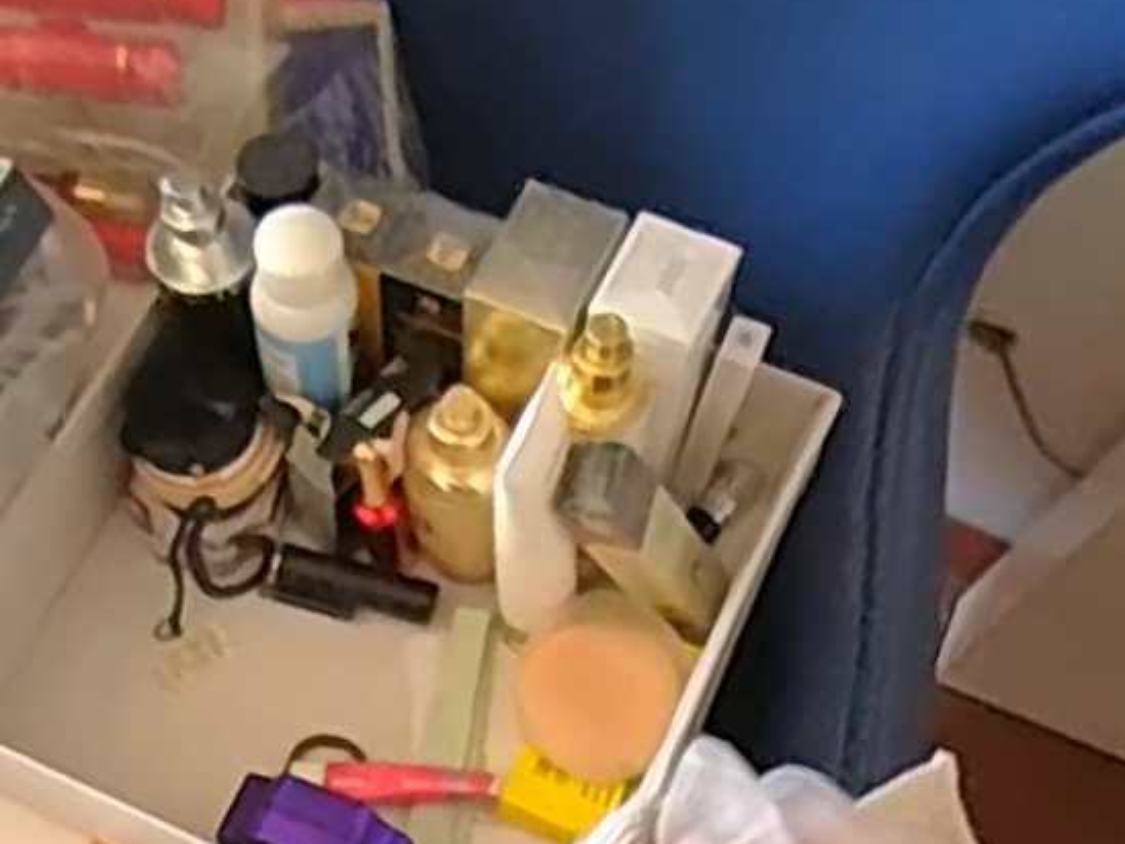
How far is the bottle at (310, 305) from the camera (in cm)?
64.6
